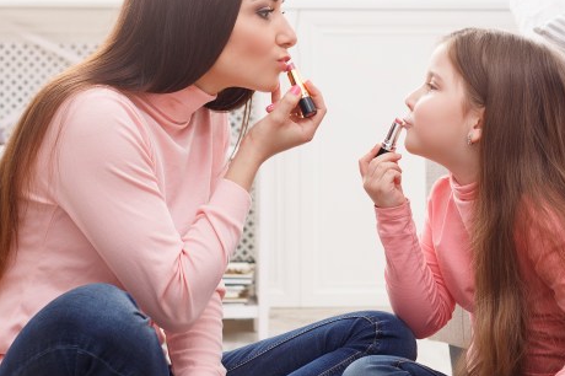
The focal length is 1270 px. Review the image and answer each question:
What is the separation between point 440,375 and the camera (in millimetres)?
1630

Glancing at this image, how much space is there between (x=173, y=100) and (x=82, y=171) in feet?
0.63

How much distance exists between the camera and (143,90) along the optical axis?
5.16 ft

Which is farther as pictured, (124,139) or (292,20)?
(292,20)

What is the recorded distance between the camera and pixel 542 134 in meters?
1.65

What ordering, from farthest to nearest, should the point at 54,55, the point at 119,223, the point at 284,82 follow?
the point at 54,55, the point at 284,82, the point at 119,223

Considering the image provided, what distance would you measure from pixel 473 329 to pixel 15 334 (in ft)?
1.86

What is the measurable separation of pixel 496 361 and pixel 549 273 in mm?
129

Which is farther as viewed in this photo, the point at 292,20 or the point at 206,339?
the point at 292,20

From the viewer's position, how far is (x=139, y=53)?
1.58m

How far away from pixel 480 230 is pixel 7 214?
581mm

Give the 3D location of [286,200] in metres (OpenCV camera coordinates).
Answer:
(0.01, 0.04, 3.51)

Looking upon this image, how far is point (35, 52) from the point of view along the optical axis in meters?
3.50

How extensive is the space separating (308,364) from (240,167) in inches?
11.2

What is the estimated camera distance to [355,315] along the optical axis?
67.3 inches

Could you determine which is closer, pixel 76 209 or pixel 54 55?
pixel 76 209

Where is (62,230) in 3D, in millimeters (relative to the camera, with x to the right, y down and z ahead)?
(-263, 51, 1545)

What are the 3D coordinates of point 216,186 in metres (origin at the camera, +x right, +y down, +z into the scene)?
(-0.08, 0.00, 1.66)

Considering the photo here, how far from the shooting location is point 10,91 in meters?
3.49

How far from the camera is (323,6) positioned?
3.47 meters

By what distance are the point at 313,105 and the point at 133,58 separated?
232 mm

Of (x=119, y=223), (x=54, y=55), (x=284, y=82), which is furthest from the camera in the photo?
(x=54, y=55)

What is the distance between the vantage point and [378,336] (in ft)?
5.51
